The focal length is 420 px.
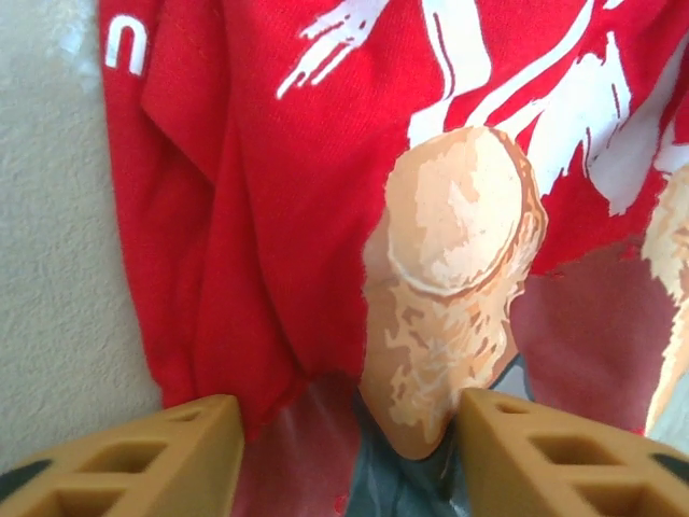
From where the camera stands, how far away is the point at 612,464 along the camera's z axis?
0.061m

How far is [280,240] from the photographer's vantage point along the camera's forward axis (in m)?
0.087

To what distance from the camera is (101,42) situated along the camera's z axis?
76mm

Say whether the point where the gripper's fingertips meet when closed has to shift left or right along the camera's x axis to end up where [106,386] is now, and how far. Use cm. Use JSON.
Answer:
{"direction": "left", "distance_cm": 4.7}

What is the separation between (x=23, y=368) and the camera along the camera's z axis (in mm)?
75

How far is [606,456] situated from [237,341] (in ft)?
0.228

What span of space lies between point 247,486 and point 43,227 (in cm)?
6.8

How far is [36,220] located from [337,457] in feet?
0.255

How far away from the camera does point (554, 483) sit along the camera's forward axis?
57 mm

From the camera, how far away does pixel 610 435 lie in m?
0.068

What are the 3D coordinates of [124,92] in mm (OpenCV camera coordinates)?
(-42, -32, 80)

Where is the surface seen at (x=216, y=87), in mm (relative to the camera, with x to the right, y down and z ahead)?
(-26, -35, 87)

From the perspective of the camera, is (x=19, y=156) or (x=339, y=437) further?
(x=339, y=437)

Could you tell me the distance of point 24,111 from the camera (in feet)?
0.232

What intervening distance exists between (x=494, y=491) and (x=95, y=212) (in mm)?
86

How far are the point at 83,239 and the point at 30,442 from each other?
3.8cm

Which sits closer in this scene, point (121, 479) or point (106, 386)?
point (121, 479)

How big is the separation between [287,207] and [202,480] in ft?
0.170

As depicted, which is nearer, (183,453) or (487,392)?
(183,453)

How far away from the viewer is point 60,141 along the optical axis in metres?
0.074

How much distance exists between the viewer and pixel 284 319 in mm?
92

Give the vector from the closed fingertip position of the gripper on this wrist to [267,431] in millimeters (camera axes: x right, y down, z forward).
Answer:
(-17, 5, 0)

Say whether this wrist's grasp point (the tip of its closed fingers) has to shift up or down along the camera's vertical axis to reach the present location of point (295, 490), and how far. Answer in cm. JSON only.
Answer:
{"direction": "down", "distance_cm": 1.9}

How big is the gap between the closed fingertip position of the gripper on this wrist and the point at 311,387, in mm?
9

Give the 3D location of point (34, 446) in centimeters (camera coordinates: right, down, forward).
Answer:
(-5.7, 3.5, 7.7)
